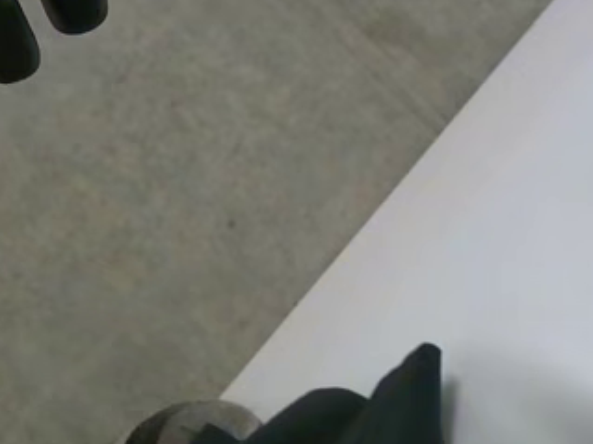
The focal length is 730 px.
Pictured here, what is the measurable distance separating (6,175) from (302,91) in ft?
0.911

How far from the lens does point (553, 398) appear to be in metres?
0.321

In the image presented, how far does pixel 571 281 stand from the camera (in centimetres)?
36.8

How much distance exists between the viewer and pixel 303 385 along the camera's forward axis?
552 millimetres

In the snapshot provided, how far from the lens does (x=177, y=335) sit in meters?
0.691

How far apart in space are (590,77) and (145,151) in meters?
0.377

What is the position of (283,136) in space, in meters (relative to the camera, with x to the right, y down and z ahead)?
(-0.012, -0.080, 0.691)

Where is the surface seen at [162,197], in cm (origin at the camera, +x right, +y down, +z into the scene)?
(-12.3, -2.2, 67.4)

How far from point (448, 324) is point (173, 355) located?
336mm

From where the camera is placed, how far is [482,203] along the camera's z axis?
52.0cm

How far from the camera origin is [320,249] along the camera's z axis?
71.0 cm

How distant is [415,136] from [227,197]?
0.193 meters

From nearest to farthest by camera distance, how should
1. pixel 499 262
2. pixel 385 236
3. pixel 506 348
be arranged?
pixel 506 348, pixel 499 262, pixel 385 236

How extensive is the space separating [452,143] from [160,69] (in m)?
0.273

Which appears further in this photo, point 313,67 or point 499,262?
point 313,67

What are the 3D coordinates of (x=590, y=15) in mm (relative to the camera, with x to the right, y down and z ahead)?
(244, -172, 610)

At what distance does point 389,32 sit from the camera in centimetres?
70.0

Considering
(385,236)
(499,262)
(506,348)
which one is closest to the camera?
(506,348)

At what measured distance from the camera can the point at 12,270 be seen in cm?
65.4

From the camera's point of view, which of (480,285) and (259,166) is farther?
(259,166)

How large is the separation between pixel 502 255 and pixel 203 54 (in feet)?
1.154

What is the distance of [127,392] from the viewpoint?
2.257 ft

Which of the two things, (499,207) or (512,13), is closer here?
(499,207)
